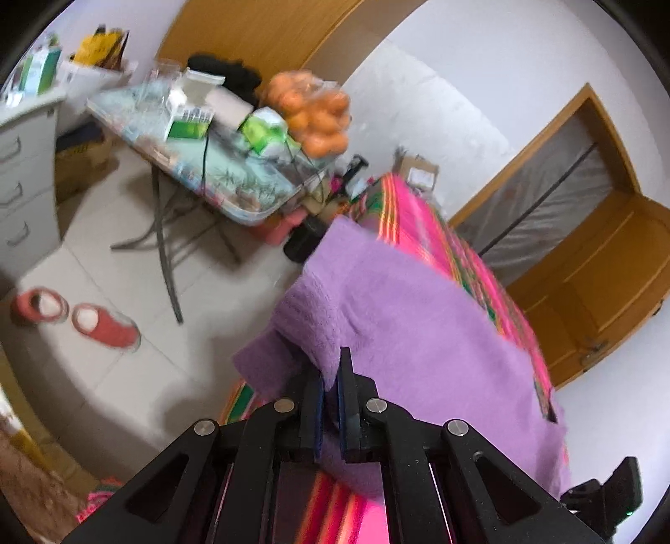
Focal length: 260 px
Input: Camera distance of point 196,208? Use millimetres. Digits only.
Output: 1007
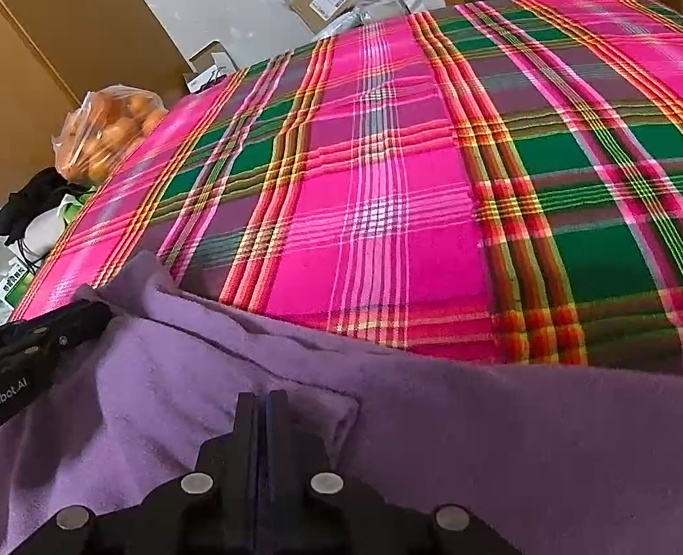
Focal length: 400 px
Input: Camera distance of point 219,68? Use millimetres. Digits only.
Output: 1205
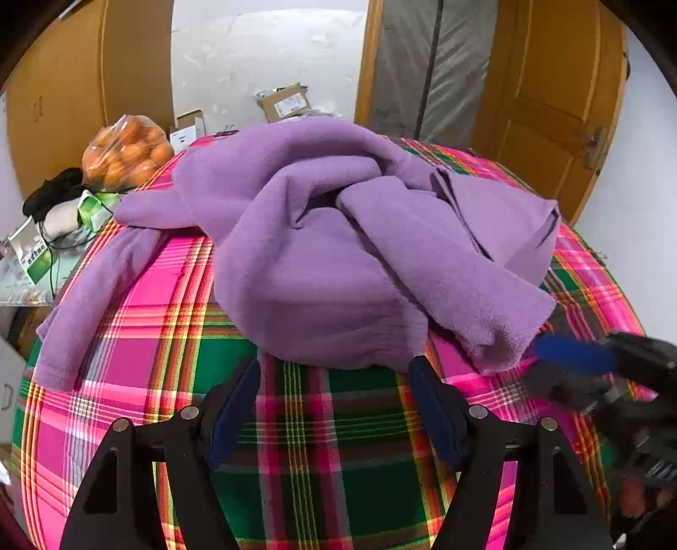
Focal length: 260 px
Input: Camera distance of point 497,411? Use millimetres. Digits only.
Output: 125
